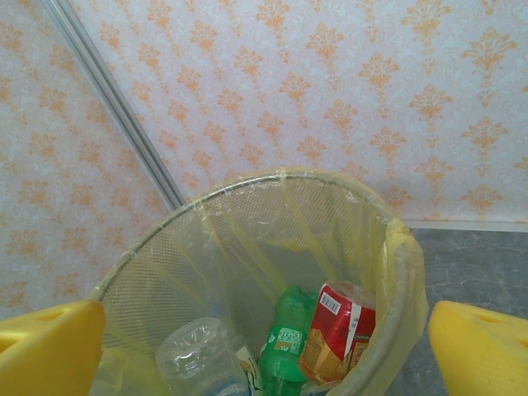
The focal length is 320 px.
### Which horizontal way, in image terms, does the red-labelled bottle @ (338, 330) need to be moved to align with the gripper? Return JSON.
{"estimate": "left"}

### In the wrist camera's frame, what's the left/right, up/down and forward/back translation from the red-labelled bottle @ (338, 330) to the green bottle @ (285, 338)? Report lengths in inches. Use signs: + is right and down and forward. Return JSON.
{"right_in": -1.8, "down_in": 1.4, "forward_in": 2.6}

